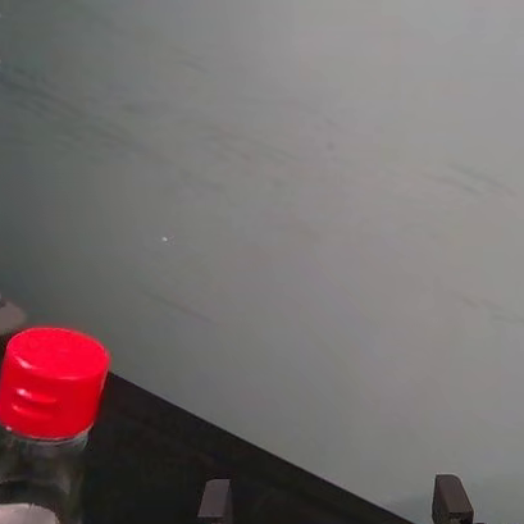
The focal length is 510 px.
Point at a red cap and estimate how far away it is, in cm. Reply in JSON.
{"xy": [55, 368], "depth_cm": 14.5}
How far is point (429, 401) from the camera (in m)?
0.70
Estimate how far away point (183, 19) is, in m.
0.65
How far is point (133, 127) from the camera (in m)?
0.70
